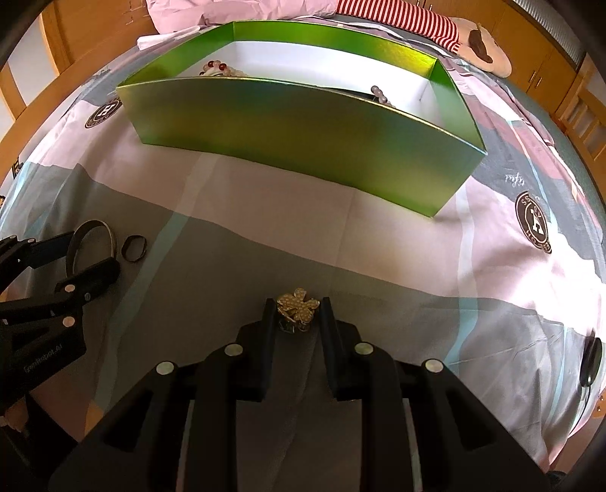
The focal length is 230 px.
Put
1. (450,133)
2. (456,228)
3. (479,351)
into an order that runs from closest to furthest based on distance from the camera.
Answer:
1. (450,133)
2. (479,351)
3. (456,228)

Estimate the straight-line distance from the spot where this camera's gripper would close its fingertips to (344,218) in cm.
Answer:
6.5

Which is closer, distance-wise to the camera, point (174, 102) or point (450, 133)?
point (450, 133)

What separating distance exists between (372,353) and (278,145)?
13.2 centimetres

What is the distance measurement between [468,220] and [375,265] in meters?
0.103

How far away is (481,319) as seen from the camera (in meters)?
0.122

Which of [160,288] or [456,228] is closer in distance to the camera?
[160,288]

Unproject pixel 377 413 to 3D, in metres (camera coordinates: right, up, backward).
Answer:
(0.020, -0.044, -0.047)

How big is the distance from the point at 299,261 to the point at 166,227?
95 mm

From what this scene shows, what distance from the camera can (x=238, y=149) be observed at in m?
0.157

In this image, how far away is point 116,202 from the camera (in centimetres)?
14.9

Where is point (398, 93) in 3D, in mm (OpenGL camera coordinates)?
(128, 199, -235)

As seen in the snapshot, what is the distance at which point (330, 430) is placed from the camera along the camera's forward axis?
96mm

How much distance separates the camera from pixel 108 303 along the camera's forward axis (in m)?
0.116

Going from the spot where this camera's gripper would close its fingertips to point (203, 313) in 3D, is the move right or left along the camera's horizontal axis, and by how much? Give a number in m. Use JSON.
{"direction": "left", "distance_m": 0.056}

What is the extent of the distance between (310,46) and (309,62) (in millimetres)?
24

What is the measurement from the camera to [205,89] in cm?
11.3

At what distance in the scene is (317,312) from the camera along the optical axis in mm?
123

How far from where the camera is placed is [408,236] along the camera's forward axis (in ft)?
0.484

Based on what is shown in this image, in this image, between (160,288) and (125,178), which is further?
(125,178)

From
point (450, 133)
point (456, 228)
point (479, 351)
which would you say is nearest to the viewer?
point (450, 133)

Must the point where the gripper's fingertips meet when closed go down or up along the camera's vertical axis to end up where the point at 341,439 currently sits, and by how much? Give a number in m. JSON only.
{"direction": "down", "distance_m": 0.069}

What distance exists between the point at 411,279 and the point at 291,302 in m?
0.078

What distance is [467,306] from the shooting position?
0.413 feet

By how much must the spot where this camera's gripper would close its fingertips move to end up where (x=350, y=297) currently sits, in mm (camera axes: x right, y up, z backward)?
(28, 7, 0)

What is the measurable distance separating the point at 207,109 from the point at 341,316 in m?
0.156

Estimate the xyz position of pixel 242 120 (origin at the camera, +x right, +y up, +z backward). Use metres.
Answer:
(-0.037, 0.081, -0.132)
